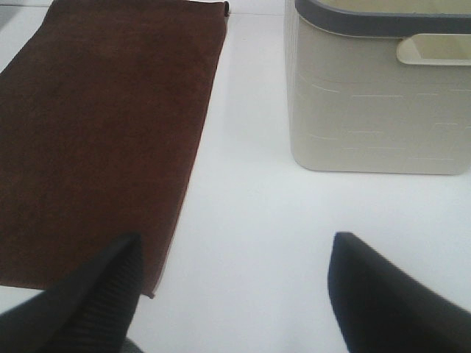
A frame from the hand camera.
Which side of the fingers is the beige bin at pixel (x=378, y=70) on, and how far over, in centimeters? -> Right: 12.5 cm.
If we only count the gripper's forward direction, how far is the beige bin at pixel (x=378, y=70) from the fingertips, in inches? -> Approximately 8.5 in.
